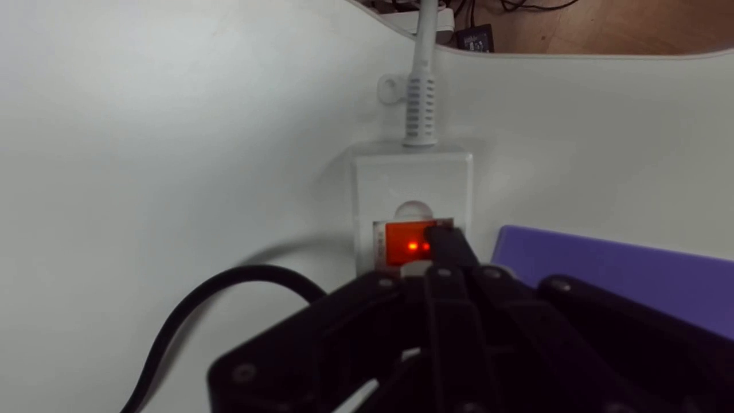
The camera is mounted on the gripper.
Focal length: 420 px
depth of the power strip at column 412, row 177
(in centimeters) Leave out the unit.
17.0

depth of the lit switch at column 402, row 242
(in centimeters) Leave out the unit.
18.0

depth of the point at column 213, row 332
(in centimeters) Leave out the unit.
23.5

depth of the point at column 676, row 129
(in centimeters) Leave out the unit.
20.9

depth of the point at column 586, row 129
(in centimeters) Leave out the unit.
20.7

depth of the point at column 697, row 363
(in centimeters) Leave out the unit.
9.3

